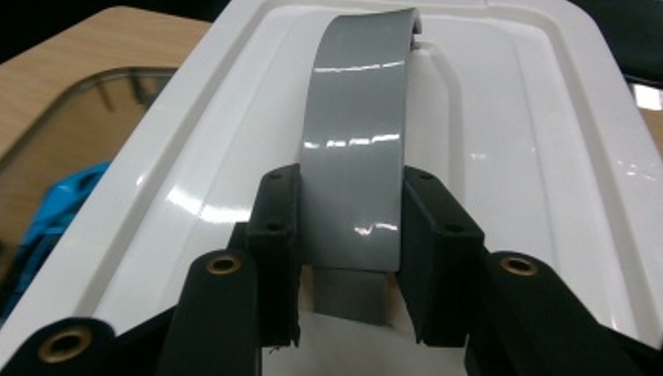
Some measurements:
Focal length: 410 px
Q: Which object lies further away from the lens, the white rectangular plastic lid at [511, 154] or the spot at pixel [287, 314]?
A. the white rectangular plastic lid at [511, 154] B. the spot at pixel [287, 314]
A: A. the white rectangular plastic lid at [511, 154]
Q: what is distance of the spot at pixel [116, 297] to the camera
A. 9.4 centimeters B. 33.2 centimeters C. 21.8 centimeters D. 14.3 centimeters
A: A. 9.4 centimeters
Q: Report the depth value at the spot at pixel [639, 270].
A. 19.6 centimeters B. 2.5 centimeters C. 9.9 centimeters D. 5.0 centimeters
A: C. 9.9 centimeters
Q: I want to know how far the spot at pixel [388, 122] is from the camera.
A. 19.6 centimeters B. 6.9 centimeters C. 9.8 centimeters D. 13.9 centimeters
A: C. 9.8 centimeters
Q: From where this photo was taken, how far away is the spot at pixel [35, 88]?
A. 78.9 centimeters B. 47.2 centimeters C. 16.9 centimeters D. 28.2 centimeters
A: B. 47.2 centimeters
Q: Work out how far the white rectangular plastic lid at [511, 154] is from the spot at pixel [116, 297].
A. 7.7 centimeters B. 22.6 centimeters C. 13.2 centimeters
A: C. 13.2 centimeters
